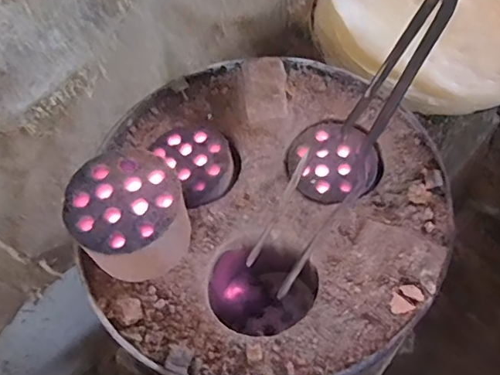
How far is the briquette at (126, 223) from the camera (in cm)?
48.4
